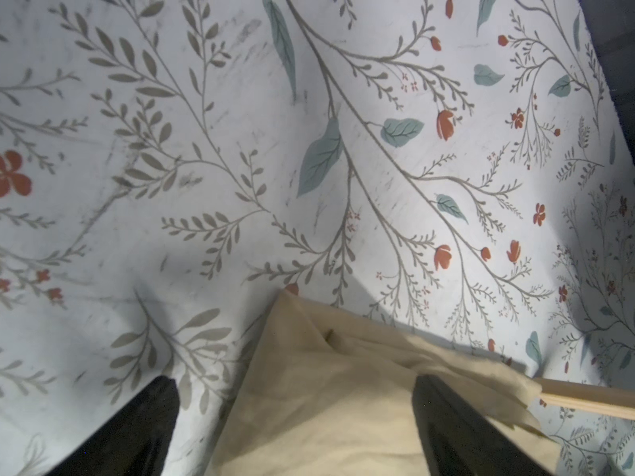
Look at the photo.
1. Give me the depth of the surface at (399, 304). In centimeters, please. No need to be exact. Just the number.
16
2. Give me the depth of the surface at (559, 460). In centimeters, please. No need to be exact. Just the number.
26
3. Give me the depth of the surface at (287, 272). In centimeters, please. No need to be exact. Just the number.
12
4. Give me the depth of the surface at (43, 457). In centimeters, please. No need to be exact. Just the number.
8
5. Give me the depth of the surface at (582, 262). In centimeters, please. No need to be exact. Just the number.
26
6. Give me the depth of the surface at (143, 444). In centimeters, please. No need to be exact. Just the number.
7
